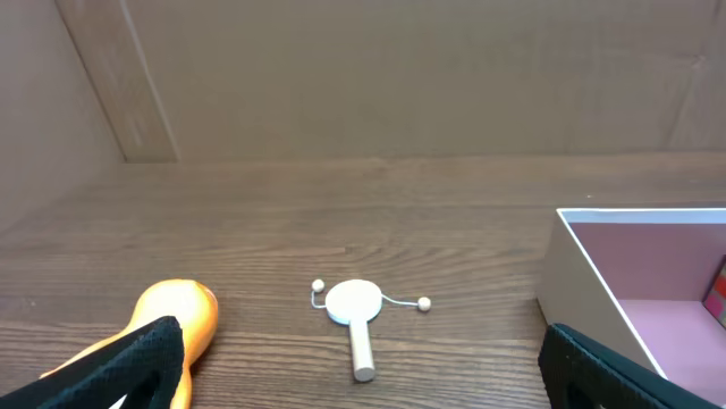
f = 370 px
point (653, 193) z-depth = 45.4 centimeters
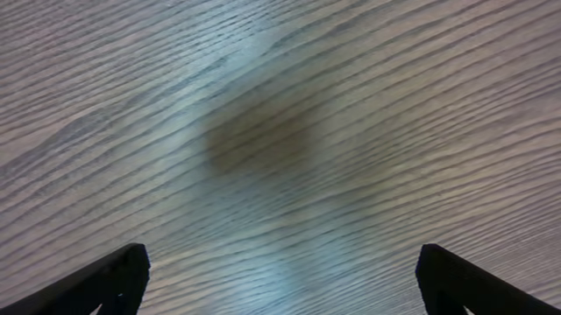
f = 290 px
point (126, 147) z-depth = 19.8 centimeters
